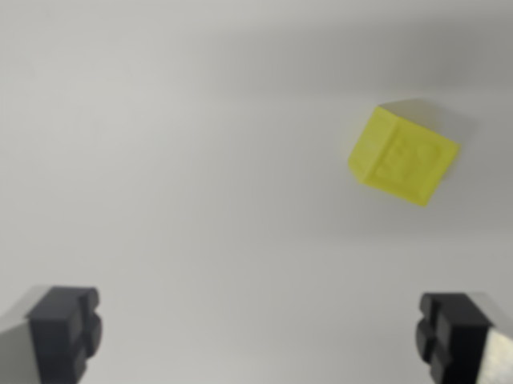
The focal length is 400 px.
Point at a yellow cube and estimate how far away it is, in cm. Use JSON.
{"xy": [399, 158], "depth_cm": 29.9}
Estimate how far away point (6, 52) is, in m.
0.322
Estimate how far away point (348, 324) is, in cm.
40.9
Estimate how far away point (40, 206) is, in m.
0.364
